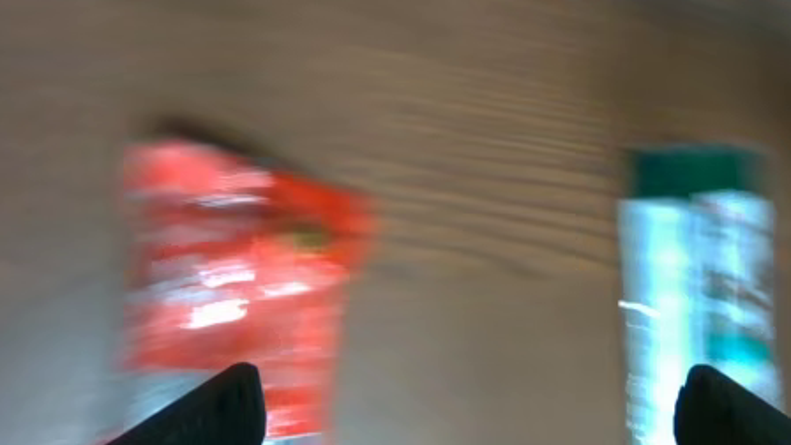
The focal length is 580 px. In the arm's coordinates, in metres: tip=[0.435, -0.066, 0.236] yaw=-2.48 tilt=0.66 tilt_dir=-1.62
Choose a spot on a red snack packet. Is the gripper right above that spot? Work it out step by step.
Red snack packet: at (248, 233)
Where the gripper would land: (270, 271)
Error right in the picture ≈ -0.011 m
Error up in the picture ≈ 0.019 m
Picture right, in the arm's axes = (cos(yaw), sin(yaw)) = (cos(-2.48), sin(-2.48)) = (-0.789, -0.614)
Picture up, in the arm's axes = (-sin(yaw), cos(yaw)) = (0.614, -0.789)
Move = error right · picture right + error up · picture up = -0.011 · (-0.789, -0.614) + 0.019 · (0.614, -0.789) = (0.020, -0.008) m
Target = tip + move = (0.435, -0.066) + (0.020, -0.008) = (0.455, -0.074) m
Length of the move = √(0.020² + (-0.008)²) = 0.022 m
Lined up (within 0.02 m)? 0.022 ≥ 0.02, so no
